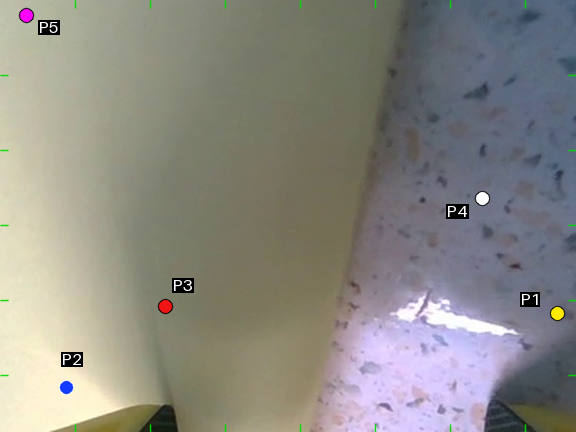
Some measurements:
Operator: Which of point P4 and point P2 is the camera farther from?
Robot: That would be point P2.
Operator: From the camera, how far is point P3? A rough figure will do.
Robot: Approximately 10 cm.
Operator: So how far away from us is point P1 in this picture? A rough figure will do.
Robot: It's roughly 8 cm from the lens.
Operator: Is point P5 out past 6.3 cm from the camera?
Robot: Yes
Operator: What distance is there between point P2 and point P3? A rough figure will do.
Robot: My estimate is 4 cm.
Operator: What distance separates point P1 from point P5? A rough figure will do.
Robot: The distance is about 9 cm.
